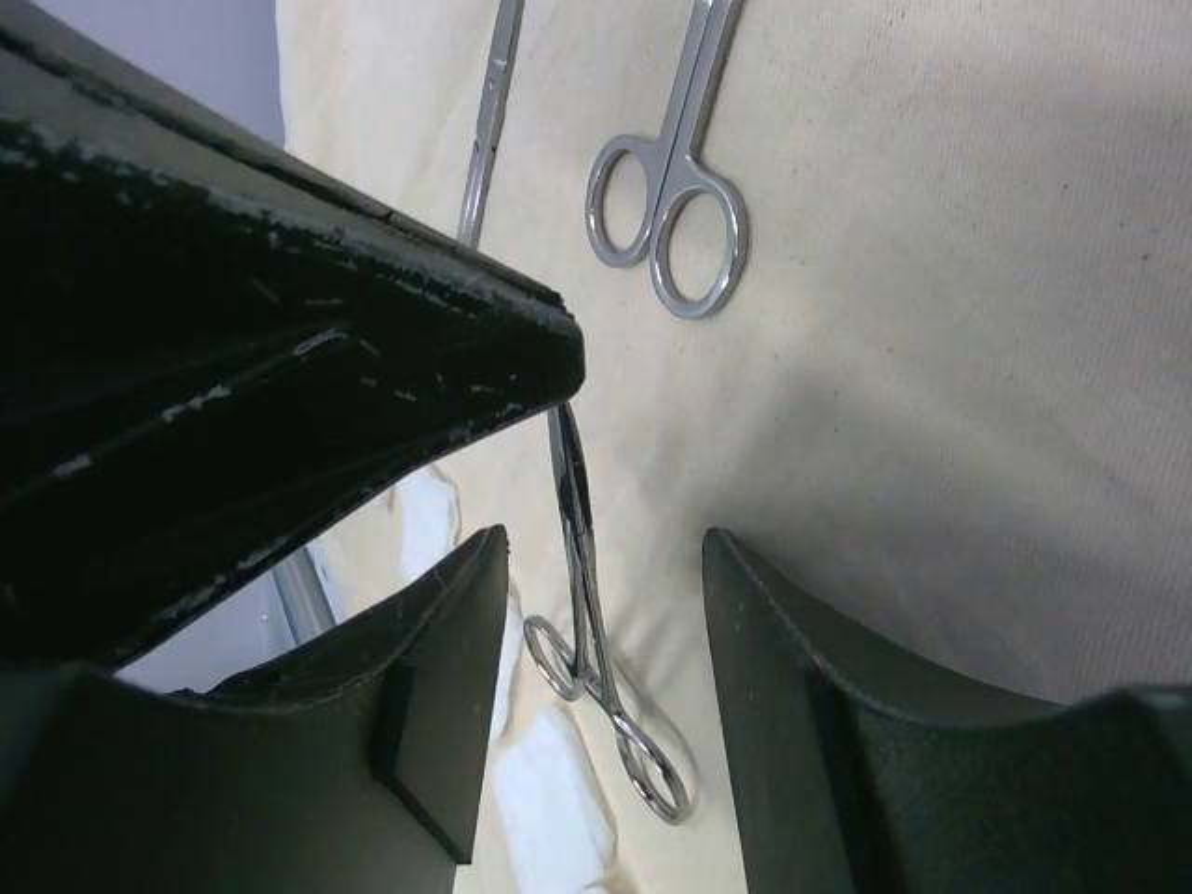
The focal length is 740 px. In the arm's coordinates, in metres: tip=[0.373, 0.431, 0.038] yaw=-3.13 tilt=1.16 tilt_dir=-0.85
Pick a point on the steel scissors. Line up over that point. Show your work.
Steel scissors: at (677, 177)
Spot straight below the gripper: (681, 535)
Error right in the image ≈ 0.003 m
Error up in the image ≈ 0.074 m
Image right, in the arm's axes = (cos(yaw), sin(yaw)) = (cos(-3.13), sin(-3.13)) = (-1.000, -0.012)
Image up, in the arm's axes = (-sin(yaw), cos(yaw)) = (0.012, -1.000)
Move = error right * image right + error up * image up = 0.003 * (-1.000, -0.012) + 0.074 * (0.012, -1.000) = (-0.002, -0.074) m
Goal = tip + move = (0.373, 0.431) + (-0.002, -0.074) = (0.371, 0.357) m
Distance to move = sqrt((-0.002)^2 + (-0.074)^2) = 0.074 m
Lined up already (within 0.02 m)? 0.074 >= 0.02, so no
